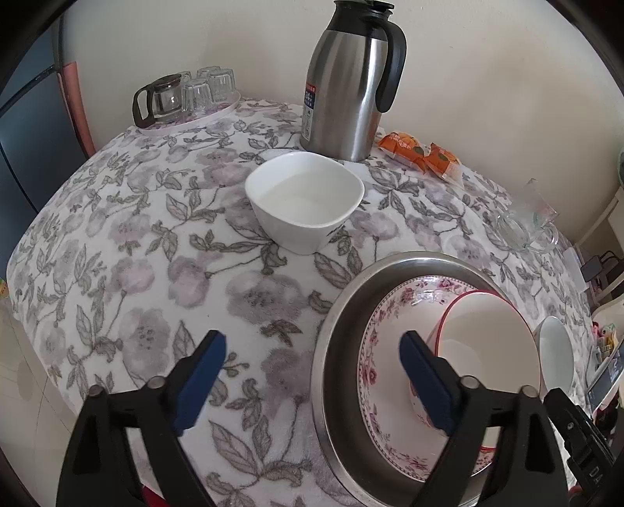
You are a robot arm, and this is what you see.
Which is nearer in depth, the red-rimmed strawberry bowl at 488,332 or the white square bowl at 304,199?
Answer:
red-rimmed strawberry bowl
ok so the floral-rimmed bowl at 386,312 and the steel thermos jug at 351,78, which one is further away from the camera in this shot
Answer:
steel thermos jug
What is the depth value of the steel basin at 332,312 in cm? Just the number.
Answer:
16.4
